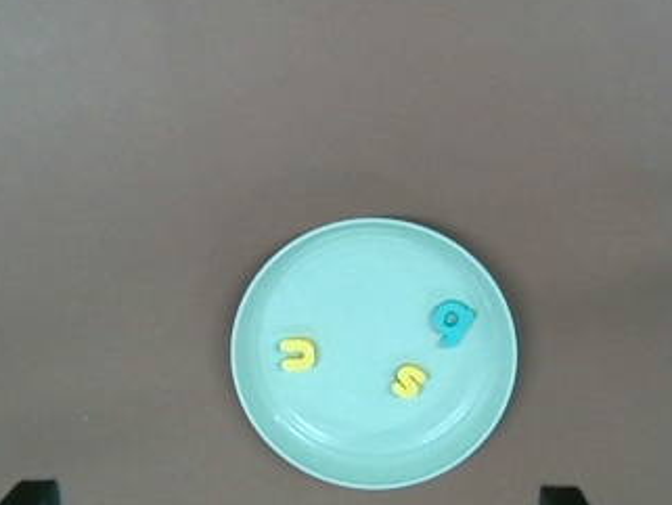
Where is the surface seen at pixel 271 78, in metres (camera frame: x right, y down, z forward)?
(-0.044, -0.118, 0.546)

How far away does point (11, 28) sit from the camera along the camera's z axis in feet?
1.802

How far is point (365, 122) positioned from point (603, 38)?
0.168m

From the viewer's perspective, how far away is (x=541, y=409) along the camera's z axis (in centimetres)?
59.0

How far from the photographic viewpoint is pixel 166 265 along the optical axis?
58.3cm

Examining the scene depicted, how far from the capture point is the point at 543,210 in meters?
0.556

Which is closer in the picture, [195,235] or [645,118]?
[645,118]

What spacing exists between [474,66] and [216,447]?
0.335 meters

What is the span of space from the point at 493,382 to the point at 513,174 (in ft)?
0.479

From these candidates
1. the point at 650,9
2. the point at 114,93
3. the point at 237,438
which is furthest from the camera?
the point at 237,438

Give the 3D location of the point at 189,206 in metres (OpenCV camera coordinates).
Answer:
(-0.102, -0.033, 0.572)

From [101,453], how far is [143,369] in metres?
0.076

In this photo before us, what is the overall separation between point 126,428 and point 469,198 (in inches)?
12.04

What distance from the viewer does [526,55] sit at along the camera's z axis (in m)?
0.531

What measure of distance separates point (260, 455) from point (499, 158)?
28.1cm

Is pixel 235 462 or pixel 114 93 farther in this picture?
pixel 235 462

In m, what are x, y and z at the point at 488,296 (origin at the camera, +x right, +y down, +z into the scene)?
(0.106, 0.030, 0.559)

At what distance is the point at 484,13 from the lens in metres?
0.526

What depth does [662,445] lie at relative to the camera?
0.591 m

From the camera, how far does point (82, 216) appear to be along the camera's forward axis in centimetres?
57.9

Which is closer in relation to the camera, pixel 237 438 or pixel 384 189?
pixel 384 189

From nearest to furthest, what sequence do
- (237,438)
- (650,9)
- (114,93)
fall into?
(650,9), (114,93), (237,438)

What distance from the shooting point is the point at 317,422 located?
0.599m
